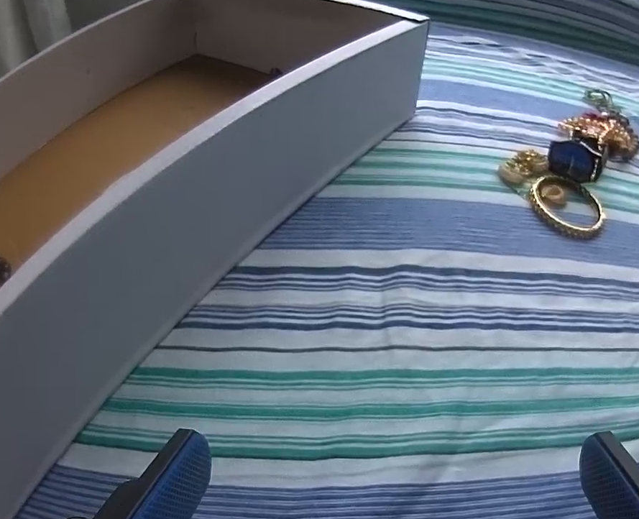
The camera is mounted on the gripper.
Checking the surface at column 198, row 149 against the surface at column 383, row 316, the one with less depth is the surface at column 198, row 149.
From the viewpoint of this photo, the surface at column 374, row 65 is 30 cm away.
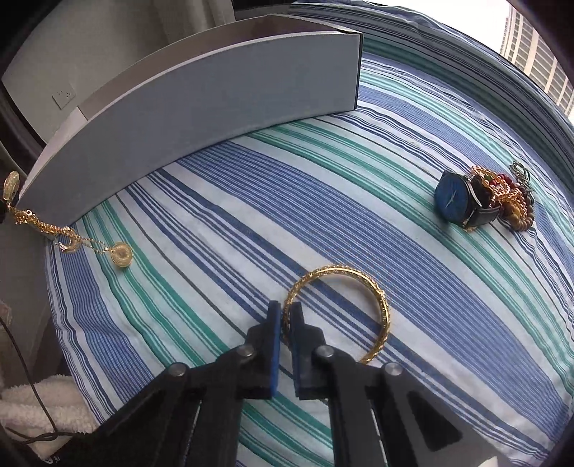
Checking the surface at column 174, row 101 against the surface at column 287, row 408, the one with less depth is the surface at column 287, row 408.
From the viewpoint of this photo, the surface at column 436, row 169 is 17 cm away.
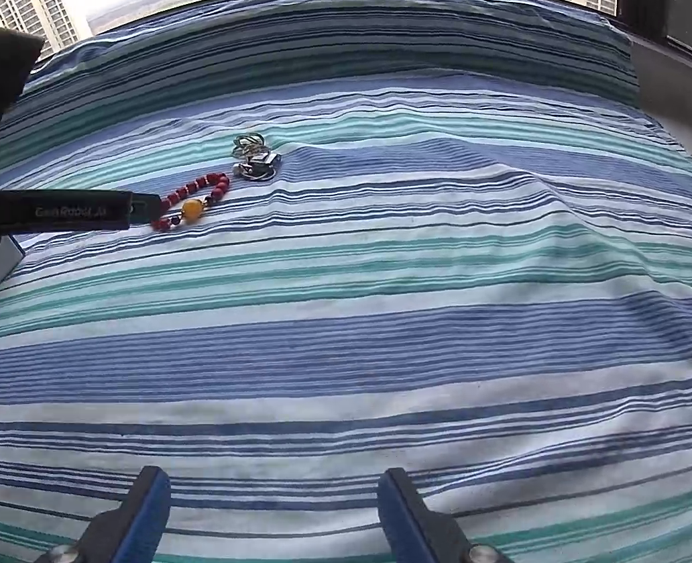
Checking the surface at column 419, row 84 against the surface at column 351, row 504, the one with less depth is the surface at column 351, row 504.
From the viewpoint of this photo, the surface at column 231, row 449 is 19 cm away.
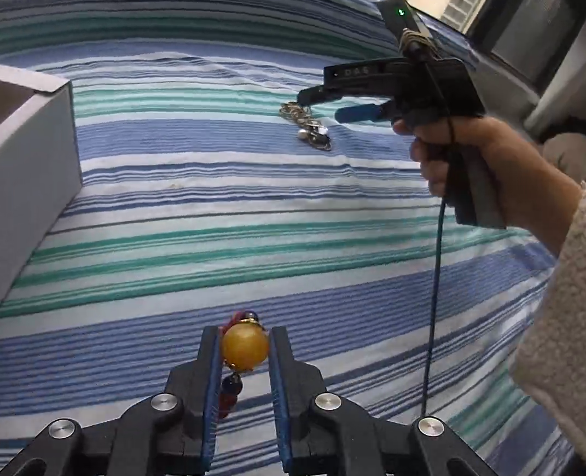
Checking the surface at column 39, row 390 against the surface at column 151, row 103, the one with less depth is the surface at column 39, row 390.
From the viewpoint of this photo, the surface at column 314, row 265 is 28 cm away.
